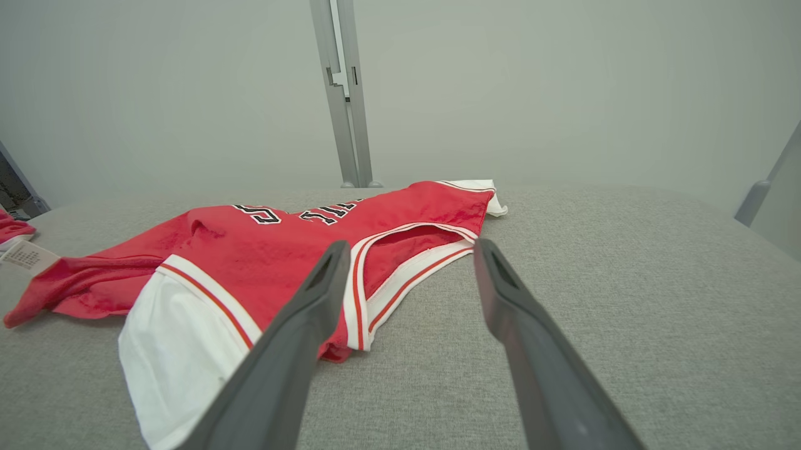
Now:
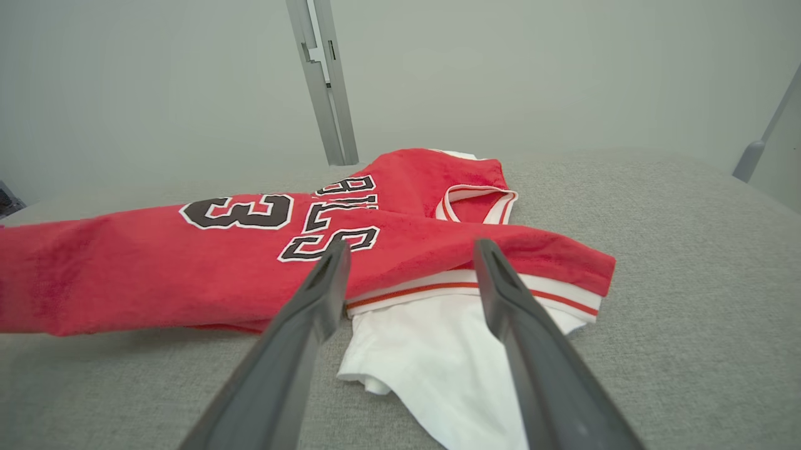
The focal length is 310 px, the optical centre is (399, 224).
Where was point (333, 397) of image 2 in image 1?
[356, 418]
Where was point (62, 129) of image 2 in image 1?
[89, 132]
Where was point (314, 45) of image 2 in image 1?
[338, 69]
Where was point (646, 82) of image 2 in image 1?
[654, 121]
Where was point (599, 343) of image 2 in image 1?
[603, 381]
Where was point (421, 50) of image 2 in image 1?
[439, 80]
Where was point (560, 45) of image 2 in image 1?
[573, 82]
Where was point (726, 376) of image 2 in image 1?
[718, 419]
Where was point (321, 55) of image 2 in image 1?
[344, 79]
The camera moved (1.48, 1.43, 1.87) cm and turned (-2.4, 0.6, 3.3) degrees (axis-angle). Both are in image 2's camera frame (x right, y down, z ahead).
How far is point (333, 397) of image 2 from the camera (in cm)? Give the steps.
Same point in image 1: (356, 418)
Lens distortion: small
Without the rotation = (356, 418) rotated by (2.4, -0.6, -3.3) degrees = (364, 403)
Shift in x = 364 − 333 = 31 px
Pixels from centre = 364 − 399 = -35 px
Depth = (focal length × move right − pixels from centre × move ahead) ÷ shift = (310 × 1.48 − (-35) × 1.87) ÷ 31 = (458.8 − (-65.45)) ÷ 31 = 524.25 ÷ 31 = 16.9 cm
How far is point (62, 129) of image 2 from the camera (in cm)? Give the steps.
Same point in image 1: (89, 132)
Lens distortion: too large to triangulate
Depth ≈ 71.7 cm
